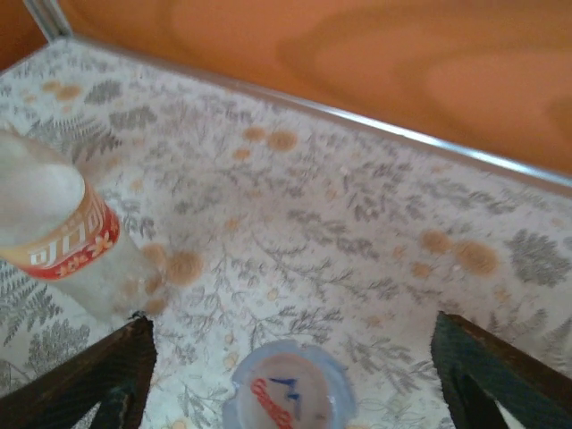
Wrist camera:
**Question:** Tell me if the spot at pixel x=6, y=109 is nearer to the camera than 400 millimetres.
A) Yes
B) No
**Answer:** B

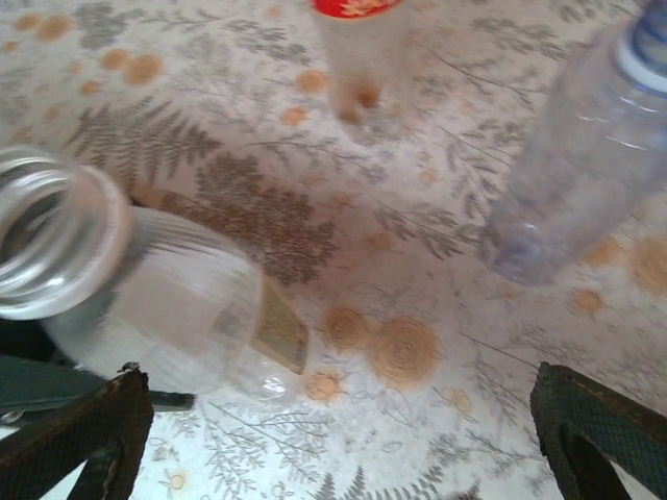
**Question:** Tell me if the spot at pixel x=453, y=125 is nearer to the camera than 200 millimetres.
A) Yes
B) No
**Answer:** B

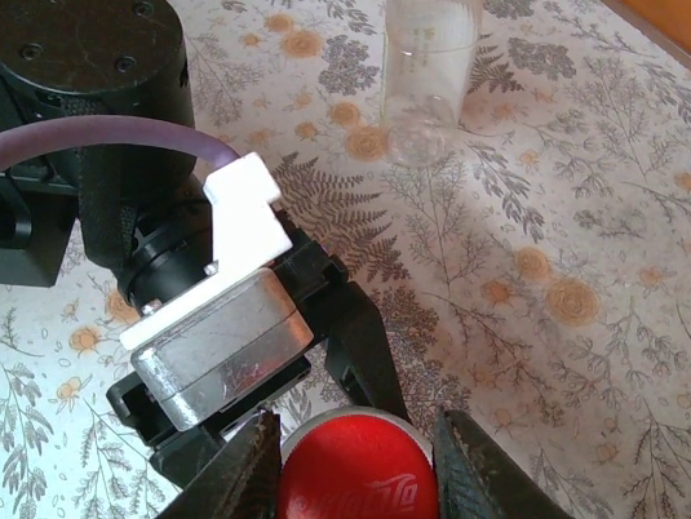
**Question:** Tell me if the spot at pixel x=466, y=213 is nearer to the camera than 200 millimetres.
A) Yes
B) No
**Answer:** B

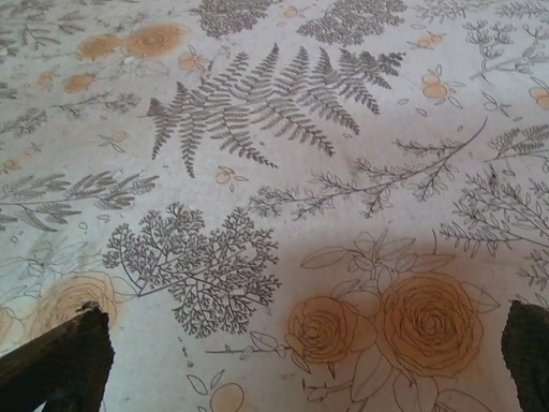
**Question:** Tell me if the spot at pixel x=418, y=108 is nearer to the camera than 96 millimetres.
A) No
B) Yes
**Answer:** A

